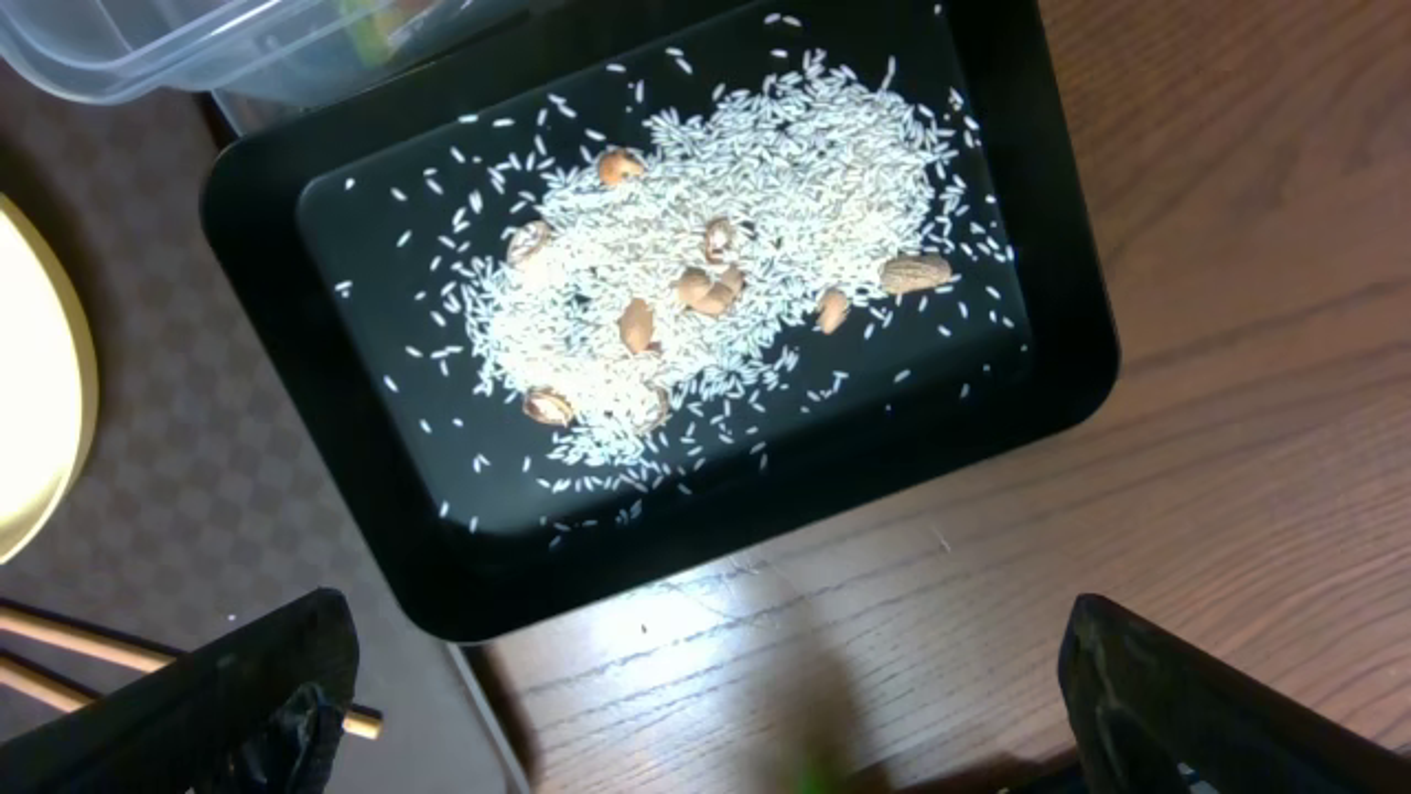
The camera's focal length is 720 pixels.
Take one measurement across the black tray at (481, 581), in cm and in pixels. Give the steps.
Real size ≈ 27.5 cm
Opposite edges: (298, 404), (1062, 124)
Size in the image = √((1062 - 298)² + (404 - 124)²) = 814 px
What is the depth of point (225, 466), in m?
0.283
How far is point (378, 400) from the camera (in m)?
0.279
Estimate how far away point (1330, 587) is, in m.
0.322
